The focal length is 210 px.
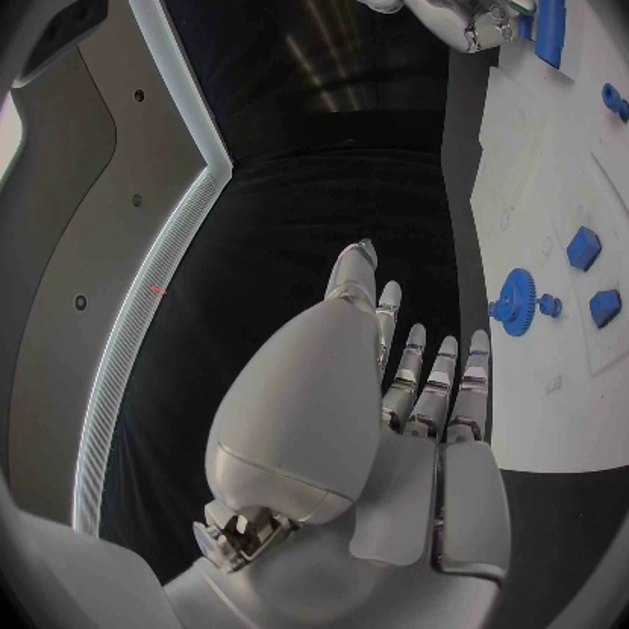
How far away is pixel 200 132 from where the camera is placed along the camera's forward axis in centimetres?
111.1

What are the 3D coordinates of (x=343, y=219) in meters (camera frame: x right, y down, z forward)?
(0.122, -0.328, 0.826)

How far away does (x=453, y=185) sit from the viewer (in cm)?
37.1

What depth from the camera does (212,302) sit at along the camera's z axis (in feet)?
2.966

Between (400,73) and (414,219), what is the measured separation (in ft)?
1.969

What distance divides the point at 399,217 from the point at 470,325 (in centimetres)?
56.9

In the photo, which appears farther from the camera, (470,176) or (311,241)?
(311,241)

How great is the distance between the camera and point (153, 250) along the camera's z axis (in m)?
1.045

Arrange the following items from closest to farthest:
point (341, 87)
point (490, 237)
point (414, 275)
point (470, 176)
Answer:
point (490, 237) < point (470, 176) < point (414, 275) < point (341, 87)

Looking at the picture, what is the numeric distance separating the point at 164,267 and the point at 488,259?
1514 mm

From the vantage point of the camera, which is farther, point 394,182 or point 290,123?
point 290,123

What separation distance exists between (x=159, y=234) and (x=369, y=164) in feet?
4.372

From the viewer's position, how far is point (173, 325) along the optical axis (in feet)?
3.133

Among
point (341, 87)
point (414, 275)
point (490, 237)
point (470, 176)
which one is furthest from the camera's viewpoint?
point (341, 87)

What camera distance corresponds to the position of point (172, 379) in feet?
2.721

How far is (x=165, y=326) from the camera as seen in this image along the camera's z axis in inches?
38.51

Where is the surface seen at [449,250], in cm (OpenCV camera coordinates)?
(48.6, -17.8, 61.7)

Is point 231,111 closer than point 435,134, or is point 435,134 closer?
point 435,134

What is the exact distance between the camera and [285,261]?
33.13 inches

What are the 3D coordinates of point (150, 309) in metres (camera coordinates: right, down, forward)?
(-1.035, -0.004, 1.053)

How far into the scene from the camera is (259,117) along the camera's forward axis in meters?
1.063

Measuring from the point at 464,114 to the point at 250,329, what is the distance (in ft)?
2.760

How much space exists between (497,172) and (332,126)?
42.39 inches
